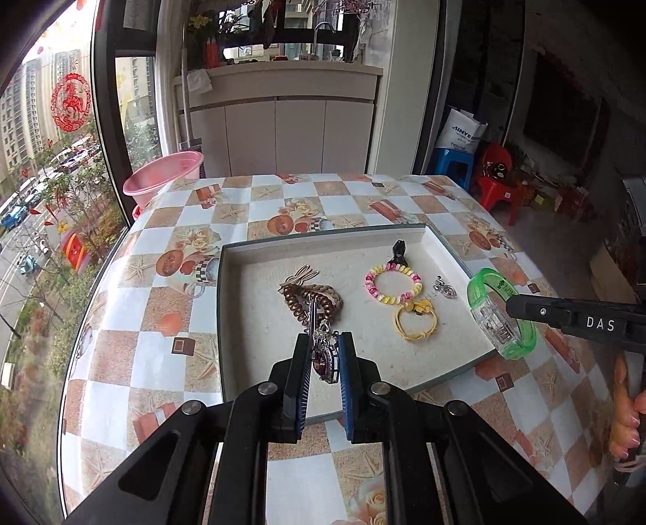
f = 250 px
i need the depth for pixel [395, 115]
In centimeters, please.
116.5

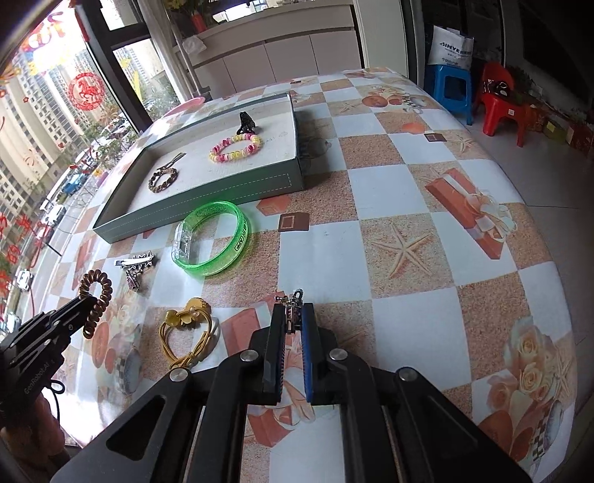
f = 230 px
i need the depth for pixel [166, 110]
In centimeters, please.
120.7

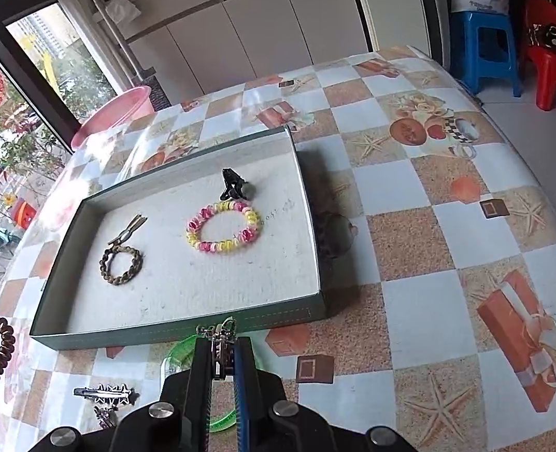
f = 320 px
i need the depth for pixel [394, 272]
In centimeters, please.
22.9

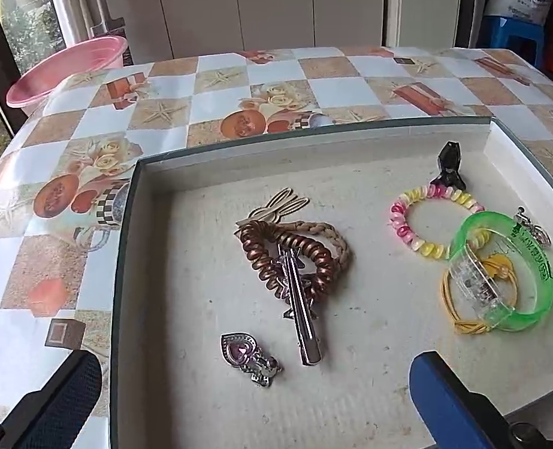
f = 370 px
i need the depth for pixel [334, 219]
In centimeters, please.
23.6

